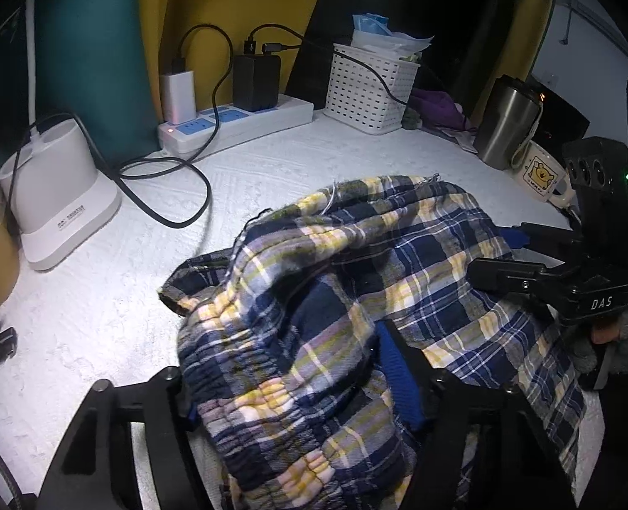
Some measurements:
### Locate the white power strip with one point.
(242, 121)

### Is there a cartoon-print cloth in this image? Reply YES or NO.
NO.

